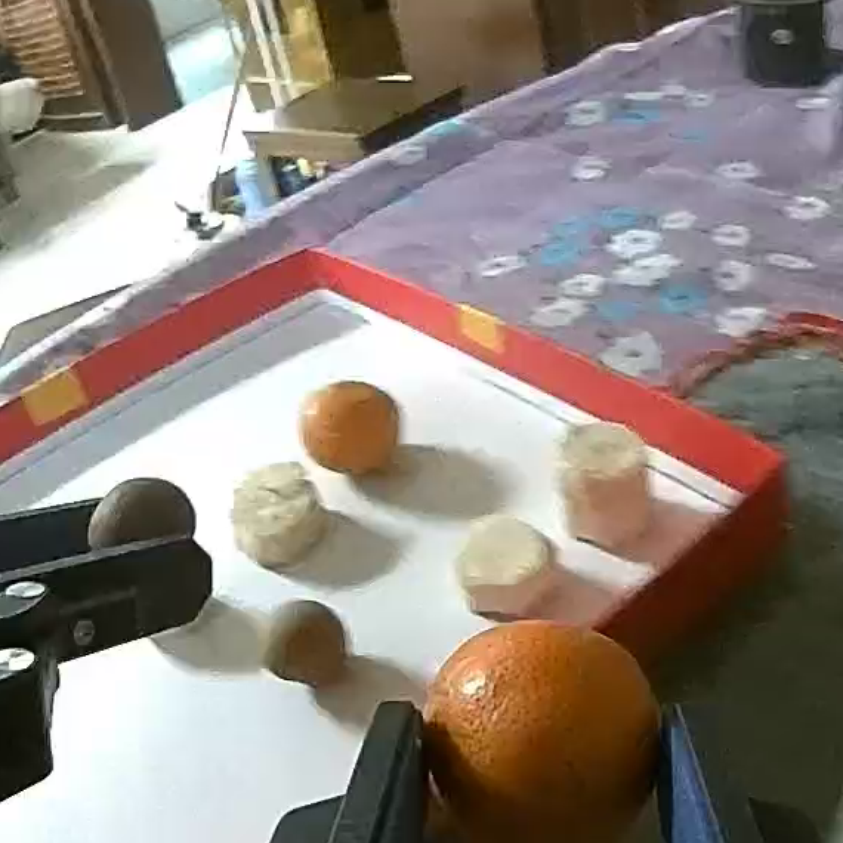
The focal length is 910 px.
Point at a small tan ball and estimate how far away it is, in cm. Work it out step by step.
Position in the image: (308, 642)
Edges: (267, 630), (352, 657)
Size in the image = √((352 - 267)² + (657 - 630)²) = 89 px
Real size ≈ 2.2 cm
Depth = focal length · real size / size in the image = 910 · 2.2 / 89 = 22.5 cm
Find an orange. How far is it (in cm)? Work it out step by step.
Position in the image: (542, 760)
Edges: (424, 735), (660, 747)
Size in the image = √((660 - 424)² + (747 - 735)²) = 236 px
Real size ≈ 3.0 cm
Depth = focal length · real size / size in the image = 910 · 3.0 / 236 = 11.6 cm
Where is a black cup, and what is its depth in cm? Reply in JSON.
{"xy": [781, 31], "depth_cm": 50.2}
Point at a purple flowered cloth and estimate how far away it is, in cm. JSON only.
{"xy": [667, 191], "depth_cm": 43.3}
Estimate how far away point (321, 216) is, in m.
0.467
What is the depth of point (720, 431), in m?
0.246
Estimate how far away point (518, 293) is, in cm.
38.4
